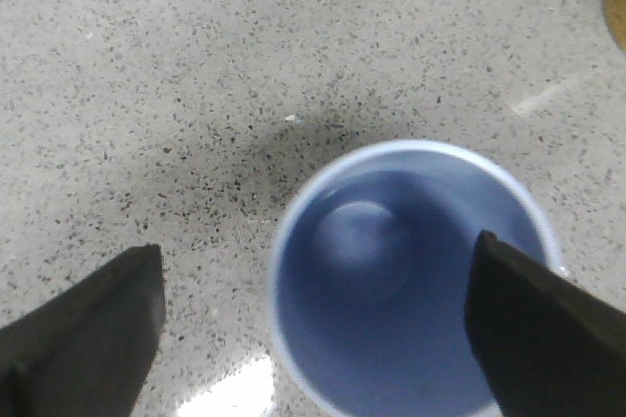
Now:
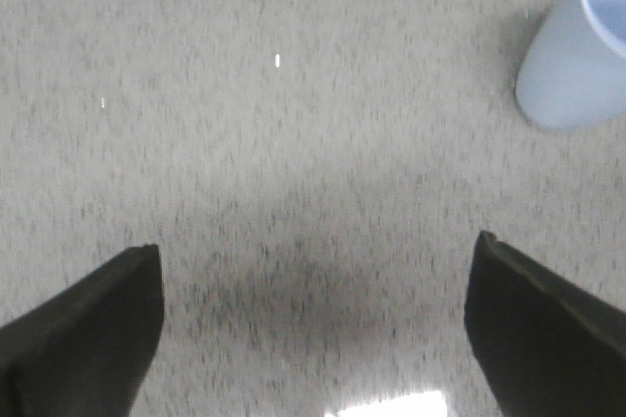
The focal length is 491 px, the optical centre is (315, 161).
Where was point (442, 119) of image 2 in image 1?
[223, 334]
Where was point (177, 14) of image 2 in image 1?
out of view
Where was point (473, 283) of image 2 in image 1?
on the gripper
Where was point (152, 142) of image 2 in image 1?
out of view
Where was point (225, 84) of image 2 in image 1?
out of view
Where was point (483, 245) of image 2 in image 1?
on the gripper
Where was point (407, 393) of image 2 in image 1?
out of view
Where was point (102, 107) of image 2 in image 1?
out of view
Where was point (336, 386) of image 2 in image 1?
out of view
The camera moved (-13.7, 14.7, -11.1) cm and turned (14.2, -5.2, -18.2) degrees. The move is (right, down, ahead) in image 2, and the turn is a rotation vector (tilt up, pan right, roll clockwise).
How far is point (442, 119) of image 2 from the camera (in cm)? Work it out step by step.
In image 1: (223, 334)
Lens distortion: small
Without the rotation = (223, 334) rotated by (-14.2, 5.2, 18.2) degrees = (185, 444)
Disparity in y = 444 − 119 = 325 px
Pixels from centre = 444 − 161 = 283 px
Depth = (focal length × move down − pixels from centre × move ahead) / disparity = (491 × 14.7 − 283 × (-11.1)) / 325 = (7217.7 − (-3141.3)) / 325 = 10359 / 325 = 31.9 cm
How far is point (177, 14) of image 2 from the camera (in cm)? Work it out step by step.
In image 1: out of view, so can't triangulate
Depth ≈ 34.0 cm
